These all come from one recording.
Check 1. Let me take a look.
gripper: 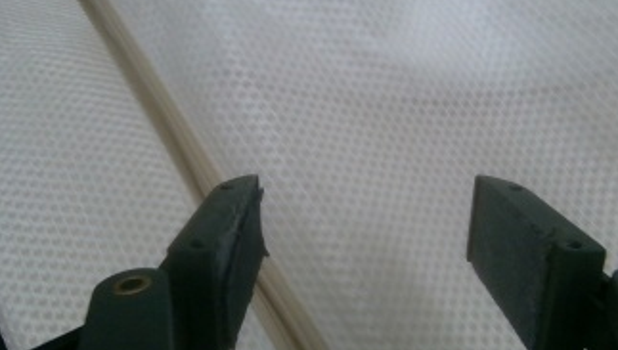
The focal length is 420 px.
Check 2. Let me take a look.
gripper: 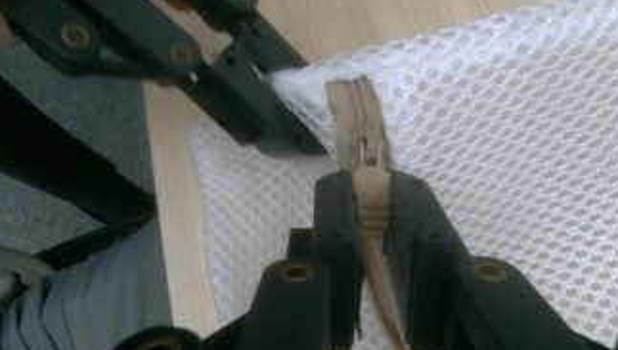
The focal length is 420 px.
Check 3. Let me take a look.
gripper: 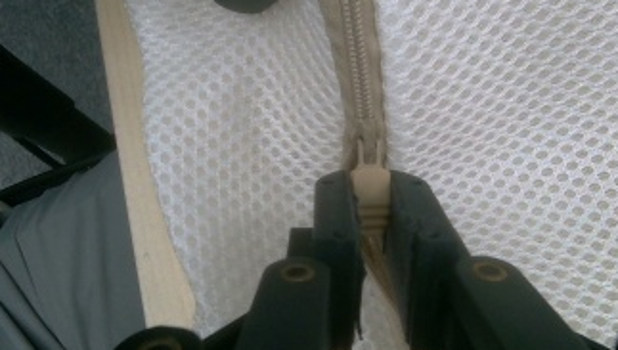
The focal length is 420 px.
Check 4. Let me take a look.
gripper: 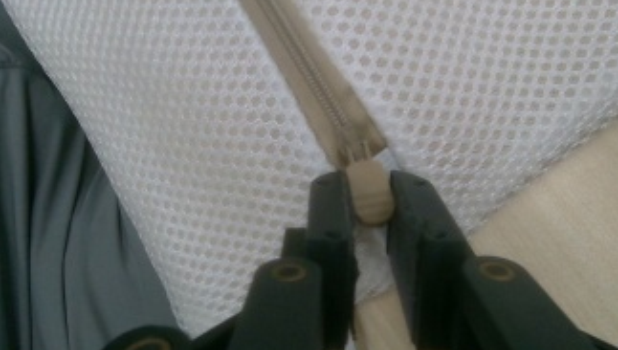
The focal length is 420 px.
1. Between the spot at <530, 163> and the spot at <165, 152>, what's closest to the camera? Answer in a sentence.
The spot at <530, 163> is in front.
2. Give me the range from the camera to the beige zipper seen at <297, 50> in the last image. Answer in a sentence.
The depth is 0.115 metres.
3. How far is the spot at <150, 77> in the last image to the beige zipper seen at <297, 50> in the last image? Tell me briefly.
Close to 0.051 metres.
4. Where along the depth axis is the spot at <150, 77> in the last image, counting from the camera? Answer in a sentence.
The camera is 0.135 metres from the spot at <150, 77> in the last image.
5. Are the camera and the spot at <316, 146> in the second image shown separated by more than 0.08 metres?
Yes
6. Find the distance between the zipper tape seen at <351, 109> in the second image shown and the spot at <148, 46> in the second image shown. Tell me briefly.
Roughly 0.049 metres in a straight line.
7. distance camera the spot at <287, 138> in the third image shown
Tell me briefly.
0.111 metres or so.
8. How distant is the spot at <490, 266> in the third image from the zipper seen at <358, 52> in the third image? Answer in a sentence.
It's about 0.060 metres.
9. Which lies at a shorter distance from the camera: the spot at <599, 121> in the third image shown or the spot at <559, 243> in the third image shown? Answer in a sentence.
That would be the spot at <559, 243> in the third image shown.
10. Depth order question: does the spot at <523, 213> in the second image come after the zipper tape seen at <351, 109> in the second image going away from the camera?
Yes
